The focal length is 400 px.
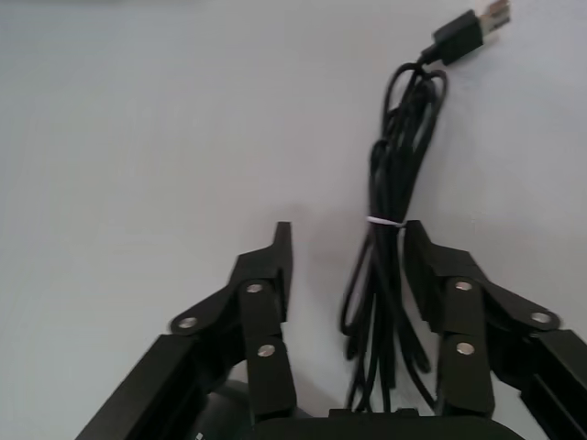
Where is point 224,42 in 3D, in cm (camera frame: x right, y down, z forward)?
(-3.4, -8.8, 20.0)

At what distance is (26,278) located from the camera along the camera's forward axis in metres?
0.223

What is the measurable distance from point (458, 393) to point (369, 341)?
8.8 cm

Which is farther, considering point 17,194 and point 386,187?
point 17,194

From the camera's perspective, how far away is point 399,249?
16.2 cm

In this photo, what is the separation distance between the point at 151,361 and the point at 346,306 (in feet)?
0.305

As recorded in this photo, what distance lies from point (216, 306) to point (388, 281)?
0.073 m

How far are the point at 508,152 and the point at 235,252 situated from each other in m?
0.126

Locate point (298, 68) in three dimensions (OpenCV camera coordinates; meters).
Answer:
(0.003, -0.071, 0.187)

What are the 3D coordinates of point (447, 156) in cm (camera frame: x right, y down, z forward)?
(6.5, -2.7, 16.4)

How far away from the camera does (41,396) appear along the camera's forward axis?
21.3 cm

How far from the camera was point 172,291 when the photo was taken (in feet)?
0.642

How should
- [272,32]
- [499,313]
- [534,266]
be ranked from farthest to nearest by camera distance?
1. [272,32]
2. [534,266]
3. [499,313]

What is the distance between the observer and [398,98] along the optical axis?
0.172m

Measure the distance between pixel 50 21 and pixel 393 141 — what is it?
209 mm

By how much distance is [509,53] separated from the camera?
0.524 ft

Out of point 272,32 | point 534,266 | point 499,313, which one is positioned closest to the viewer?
point 499,313

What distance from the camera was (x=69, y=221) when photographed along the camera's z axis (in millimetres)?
218

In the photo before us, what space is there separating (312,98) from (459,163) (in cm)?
7.2

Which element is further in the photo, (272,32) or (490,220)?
(272,32)

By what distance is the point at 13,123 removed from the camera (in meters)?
0.236

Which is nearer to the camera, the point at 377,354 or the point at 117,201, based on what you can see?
the point at 377,354

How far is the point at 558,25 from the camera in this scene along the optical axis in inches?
6.11
